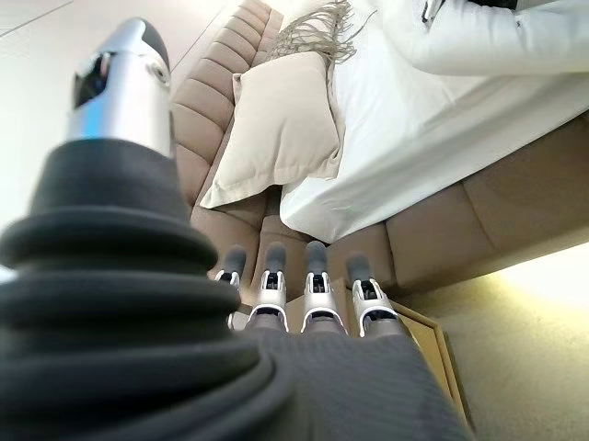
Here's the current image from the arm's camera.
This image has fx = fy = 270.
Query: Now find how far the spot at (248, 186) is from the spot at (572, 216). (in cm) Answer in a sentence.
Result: It comes to 67.6 cm.
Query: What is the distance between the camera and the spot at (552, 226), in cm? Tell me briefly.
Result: Around 43.3 cm.
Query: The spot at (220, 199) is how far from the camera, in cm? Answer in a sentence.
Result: It's 80.5 cm away.
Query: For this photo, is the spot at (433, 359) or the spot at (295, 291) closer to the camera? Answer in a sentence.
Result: It's the spot at (433, 359).
